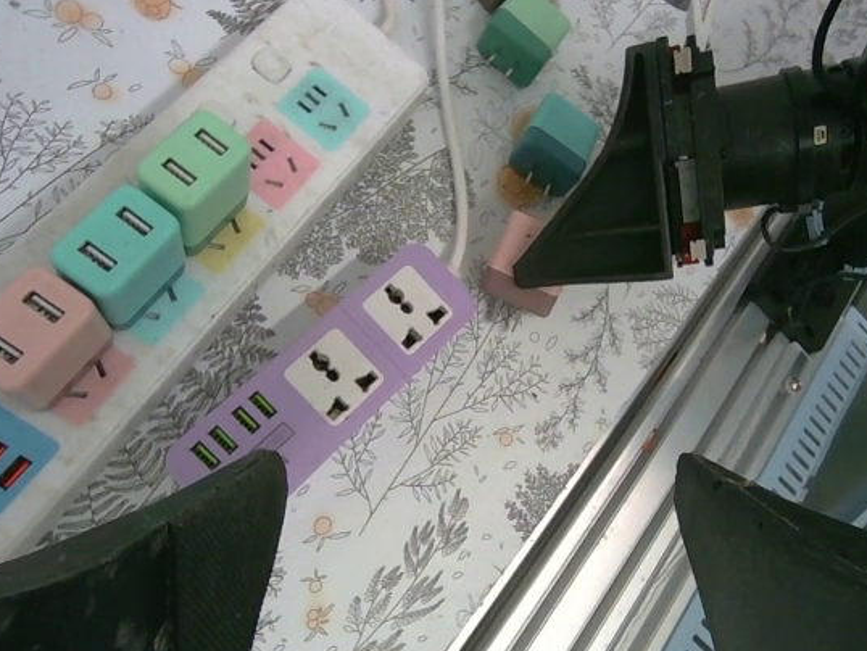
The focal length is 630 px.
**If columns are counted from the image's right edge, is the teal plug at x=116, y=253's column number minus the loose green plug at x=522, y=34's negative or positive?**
positive

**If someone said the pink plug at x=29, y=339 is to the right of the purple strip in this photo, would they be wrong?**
yes

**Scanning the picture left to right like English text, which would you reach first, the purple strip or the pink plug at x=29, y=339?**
the pink plug

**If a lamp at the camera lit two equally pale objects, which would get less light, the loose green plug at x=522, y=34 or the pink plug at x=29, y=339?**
the loose green plug

